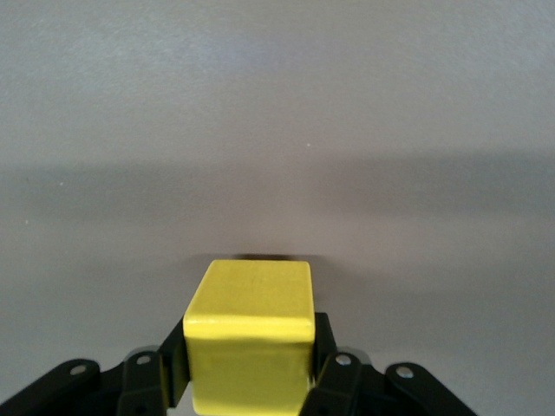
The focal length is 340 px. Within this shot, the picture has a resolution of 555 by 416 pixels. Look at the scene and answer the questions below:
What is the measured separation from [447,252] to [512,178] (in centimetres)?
4.7

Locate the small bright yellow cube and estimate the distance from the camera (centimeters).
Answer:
(251, 347), 12.8 centimeters

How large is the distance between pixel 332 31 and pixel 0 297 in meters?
0.245

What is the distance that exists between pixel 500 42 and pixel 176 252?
18.8 centimetres

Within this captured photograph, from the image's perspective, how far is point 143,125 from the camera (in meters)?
0.169

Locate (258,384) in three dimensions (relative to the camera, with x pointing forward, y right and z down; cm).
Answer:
(13.3, -0.8, 7.0)

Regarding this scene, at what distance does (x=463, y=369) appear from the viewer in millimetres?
194

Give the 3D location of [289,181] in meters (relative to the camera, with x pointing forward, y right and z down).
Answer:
(0.171, 0.005, -0.014)

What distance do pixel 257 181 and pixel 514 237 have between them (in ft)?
0.441

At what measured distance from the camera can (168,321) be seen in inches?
7.93

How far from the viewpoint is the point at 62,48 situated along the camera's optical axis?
6.36 inches

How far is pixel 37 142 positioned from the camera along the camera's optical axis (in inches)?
6.93

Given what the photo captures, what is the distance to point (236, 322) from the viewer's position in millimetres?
126

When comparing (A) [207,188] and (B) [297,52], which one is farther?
(A) [207,188]

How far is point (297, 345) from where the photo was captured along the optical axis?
126mm

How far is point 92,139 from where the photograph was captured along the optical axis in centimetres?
17.3

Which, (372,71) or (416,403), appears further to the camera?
(372,71)
